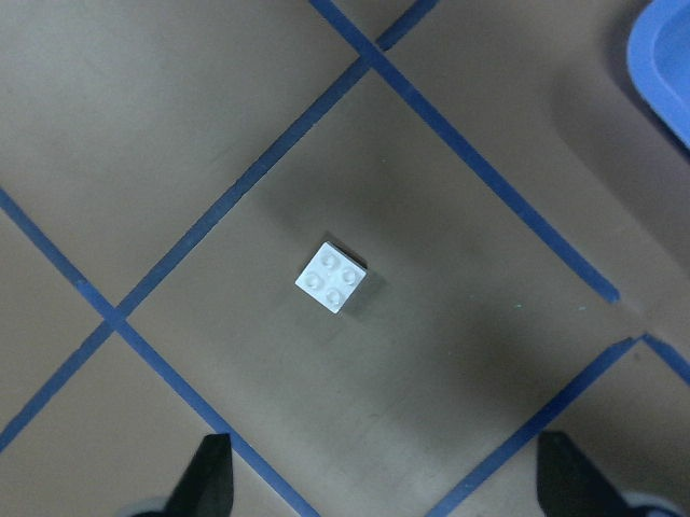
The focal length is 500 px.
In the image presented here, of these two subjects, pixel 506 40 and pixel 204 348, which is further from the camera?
pixel 204 348

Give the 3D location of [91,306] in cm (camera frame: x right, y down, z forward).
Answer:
(-17.2, 3.1, 33.6)

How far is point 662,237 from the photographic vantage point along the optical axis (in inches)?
12.05

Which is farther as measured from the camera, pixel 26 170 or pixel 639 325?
pixel 26 170

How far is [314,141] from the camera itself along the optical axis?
1.044ft

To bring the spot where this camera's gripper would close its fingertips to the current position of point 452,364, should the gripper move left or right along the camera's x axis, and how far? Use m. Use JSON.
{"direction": "right", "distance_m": 0.055}

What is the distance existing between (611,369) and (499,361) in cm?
6.9

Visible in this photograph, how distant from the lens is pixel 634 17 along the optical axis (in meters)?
0.298

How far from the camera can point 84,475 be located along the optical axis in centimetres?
34.4

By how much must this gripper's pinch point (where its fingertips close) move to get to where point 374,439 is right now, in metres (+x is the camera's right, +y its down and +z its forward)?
(0.005, 0.060, 0.167)

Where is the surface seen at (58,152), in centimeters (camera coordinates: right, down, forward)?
(-19.1, -7.2, 33.0)

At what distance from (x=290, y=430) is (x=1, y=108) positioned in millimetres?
288

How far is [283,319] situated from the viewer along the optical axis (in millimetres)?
327

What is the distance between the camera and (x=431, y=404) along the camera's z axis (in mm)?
323

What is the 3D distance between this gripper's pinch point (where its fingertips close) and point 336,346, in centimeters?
16.7

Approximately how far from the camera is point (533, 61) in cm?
30.5

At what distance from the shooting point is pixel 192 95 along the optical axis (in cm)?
32.1

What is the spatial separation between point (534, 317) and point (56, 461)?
33.7 cm

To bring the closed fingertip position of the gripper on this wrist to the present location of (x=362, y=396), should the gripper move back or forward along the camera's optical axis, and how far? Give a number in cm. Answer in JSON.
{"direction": "forward", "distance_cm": 16.6}

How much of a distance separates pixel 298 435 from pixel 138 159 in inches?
8.25

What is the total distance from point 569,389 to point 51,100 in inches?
15.13

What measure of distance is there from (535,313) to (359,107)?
17.1 centimetres

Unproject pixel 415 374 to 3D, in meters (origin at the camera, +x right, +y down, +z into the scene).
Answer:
(0.044, 0.074, 0.323)

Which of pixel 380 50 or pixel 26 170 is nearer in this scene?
pixel 380 50

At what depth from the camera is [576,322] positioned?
31.3 centimetres
